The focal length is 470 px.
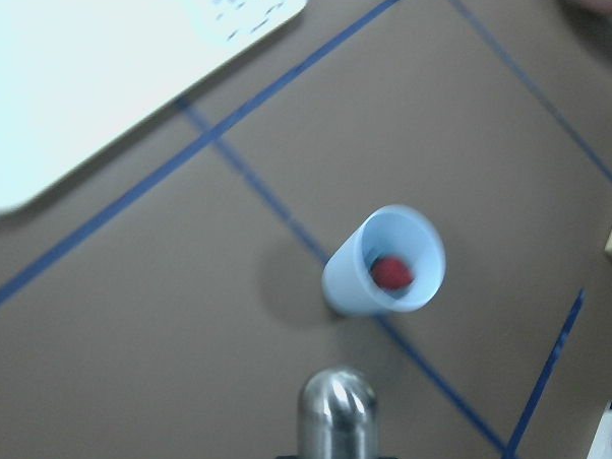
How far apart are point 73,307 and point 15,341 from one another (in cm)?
4.1

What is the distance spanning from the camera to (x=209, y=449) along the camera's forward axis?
1.115 ft

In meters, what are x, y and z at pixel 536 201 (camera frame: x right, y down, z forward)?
(0.269, -0.033, 0.554)

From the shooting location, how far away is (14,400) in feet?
1.003

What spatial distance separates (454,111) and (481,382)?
30.2cm

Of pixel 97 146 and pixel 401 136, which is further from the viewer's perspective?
pixel 401 136

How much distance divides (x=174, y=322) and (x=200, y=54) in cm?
25.0

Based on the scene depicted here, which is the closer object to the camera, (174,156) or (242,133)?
(174,156)

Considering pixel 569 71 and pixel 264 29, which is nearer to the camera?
pixel 264 29

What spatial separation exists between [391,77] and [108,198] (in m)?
0.332

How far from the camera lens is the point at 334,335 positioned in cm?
40.5

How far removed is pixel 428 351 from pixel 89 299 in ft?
0.956

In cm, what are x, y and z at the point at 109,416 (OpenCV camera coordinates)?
(-13.5, 12.9, 32.3)

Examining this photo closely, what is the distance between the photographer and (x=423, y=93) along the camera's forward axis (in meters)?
0.542

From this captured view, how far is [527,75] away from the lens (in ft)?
2.053

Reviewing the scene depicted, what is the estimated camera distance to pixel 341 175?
1.516ft

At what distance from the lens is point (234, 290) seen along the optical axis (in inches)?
15.14

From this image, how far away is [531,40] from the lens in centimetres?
65.4

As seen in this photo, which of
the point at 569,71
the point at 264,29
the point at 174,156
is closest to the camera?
the point at 174,156

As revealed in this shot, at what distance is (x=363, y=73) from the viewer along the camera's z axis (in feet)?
1.697

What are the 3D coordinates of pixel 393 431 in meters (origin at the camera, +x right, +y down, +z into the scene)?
(0.074, 0.170, 0.397)

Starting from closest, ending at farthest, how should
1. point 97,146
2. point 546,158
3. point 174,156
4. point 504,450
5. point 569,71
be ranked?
point 97,146, point 174,156, point 504,450, point 546,158, point 569,71

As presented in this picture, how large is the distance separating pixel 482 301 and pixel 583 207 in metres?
0.219
